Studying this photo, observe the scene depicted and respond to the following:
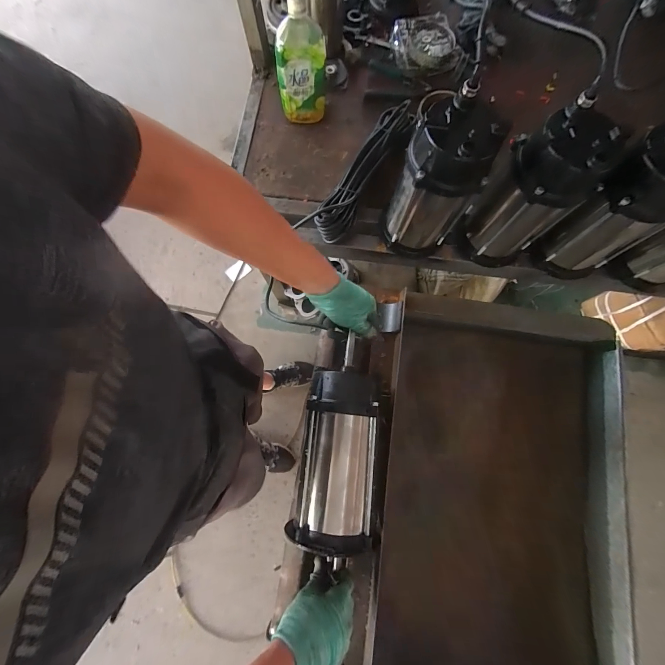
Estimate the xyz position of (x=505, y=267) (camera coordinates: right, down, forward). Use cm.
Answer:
(36.4, -13.6, 65.1)

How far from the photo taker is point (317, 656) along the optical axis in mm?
396

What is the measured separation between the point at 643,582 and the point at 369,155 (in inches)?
76.73

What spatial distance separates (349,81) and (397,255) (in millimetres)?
480

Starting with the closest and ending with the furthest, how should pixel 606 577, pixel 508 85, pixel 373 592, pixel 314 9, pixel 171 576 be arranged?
pixel 373 592, pixel 606 577, pixel 314 9, pixel 508 85, pixel 171 576

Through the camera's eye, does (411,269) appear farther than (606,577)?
Yes

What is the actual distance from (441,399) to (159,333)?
1.958ft

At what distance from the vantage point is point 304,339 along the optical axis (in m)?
1.473

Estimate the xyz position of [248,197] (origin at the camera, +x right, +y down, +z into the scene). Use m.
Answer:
(-0.098, -0.156, 0.358)

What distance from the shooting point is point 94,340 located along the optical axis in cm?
20.5

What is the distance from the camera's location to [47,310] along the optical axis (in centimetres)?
17.8

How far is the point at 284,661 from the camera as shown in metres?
0.369

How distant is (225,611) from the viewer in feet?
4.084

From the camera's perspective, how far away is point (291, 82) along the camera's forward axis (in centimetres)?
64.7

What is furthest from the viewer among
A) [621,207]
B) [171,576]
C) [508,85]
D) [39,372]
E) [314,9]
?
[171,576]

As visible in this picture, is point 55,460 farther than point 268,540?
No

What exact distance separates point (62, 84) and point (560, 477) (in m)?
0.971

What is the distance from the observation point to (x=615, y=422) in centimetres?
58.9

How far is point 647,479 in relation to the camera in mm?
1318

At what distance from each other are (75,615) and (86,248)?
0.248 metres

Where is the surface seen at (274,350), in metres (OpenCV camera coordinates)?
(-0.280, 0.085, 1.494)

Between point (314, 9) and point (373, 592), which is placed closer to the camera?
point (373, 592)

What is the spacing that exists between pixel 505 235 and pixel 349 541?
57.8 centimetres
